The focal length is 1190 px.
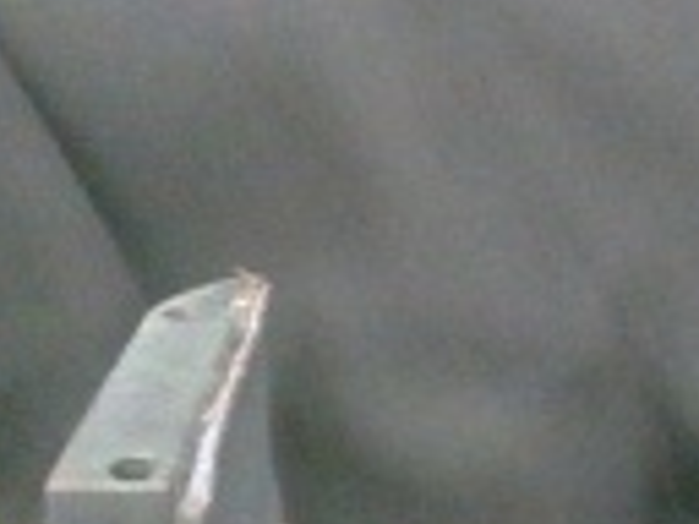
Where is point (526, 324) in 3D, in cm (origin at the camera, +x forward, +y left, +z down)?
(16.0, -2.4, 0.9)

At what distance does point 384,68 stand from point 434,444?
0.174ft

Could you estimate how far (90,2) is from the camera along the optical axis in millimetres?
166

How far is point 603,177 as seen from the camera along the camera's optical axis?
16.8 cm

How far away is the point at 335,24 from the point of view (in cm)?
16.7

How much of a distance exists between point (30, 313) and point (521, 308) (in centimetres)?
6.4

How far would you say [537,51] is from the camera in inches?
6.85

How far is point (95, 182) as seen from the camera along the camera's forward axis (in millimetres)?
162

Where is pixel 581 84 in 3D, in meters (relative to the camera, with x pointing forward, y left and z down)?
(0.173, -0.034, -0.026)

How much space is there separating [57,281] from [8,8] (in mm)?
42

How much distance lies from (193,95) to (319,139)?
0.02 meters

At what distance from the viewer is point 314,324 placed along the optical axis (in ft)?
0.53

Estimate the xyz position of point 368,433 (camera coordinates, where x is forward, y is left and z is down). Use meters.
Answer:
(0.155, -0.003, 0.023)

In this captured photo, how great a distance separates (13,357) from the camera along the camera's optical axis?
0.15 meters

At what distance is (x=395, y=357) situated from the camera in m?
0.16

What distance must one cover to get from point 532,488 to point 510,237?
3.5 centimetres

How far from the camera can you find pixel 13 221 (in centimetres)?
15.0
